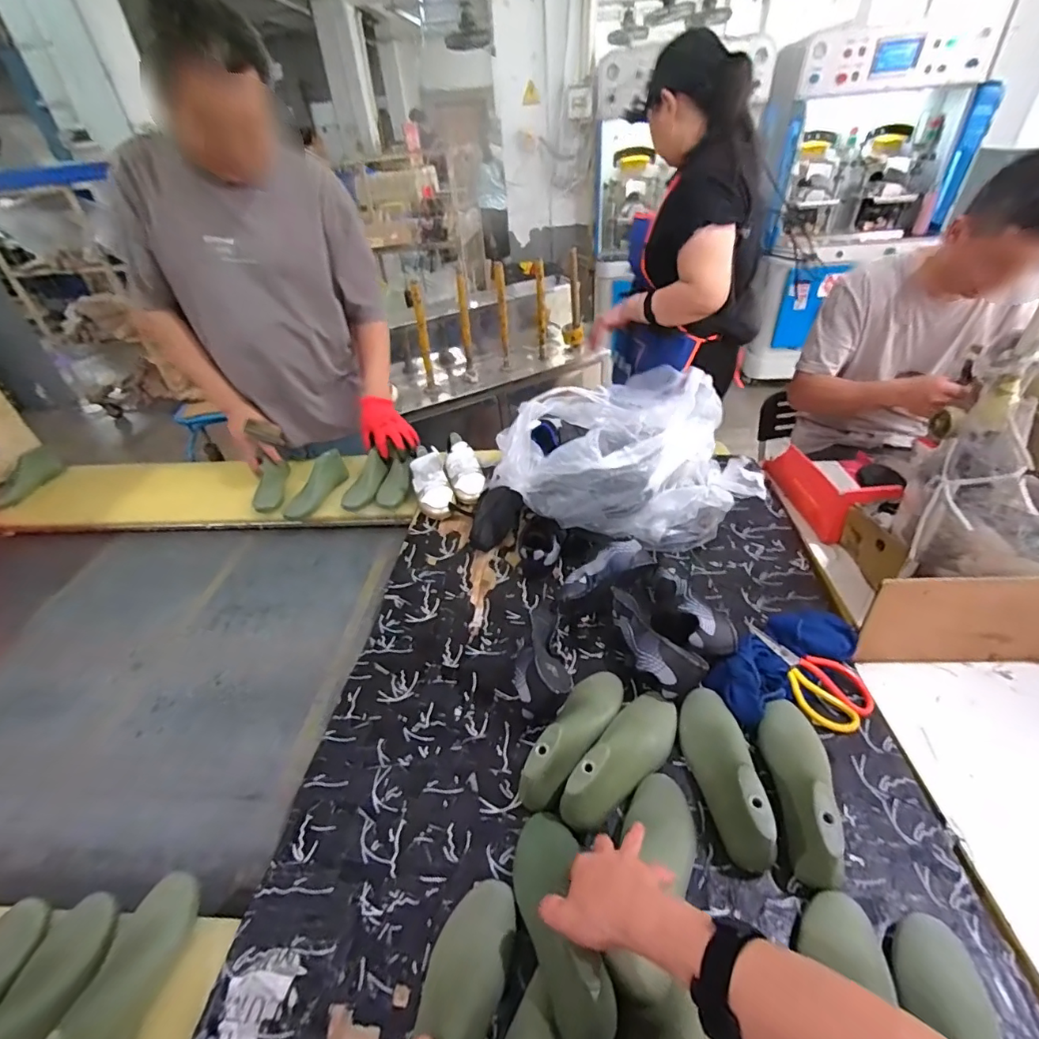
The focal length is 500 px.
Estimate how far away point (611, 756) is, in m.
0.592
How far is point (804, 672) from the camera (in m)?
0.717
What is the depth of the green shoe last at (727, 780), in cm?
60.7
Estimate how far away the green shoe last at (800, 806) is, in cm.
58.1
